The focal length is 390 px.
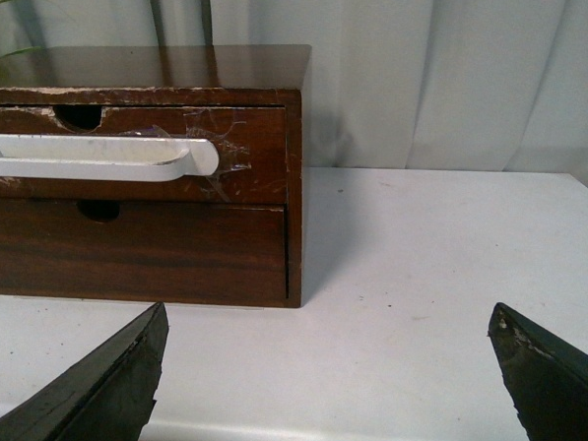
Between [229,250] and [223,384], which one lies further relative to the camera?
[229,250]

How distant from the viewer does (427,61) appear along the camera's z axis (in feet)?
1.84

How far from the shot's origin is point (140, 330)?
85mm

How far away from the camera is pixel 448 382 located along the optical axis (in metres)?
0.31

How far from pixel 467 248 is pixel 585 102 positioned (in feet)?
1.04

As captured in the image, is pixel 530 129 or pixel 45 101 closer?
pixel 45 101

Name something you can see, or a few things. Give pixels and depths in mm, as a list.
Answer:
- grey curtain [446, 72]: 565 mm

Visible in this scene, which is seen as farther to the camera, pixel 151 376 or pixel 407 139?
pixel 407 139

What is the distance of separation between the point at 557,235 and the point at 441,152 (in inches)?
8.48

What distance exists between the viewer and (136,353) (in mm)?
81

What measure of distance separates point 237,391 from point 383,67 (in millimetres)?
472

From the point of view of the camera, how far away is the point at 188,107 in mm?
288

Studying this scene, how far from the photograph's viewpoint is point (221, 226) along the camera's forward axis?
1.092ft

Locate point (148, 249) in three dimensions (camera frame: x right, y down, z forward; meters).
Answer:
(-0.132, 0.026, 0.353)

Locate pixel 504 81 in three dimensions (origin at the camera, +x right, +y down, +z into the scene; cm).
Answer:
(30.2, -20.0, 56.4)

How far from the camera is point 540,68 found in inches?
21.68

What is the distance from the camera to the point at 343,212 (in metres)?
0.55

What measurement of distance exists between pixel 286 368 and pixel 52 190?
248 millimetres
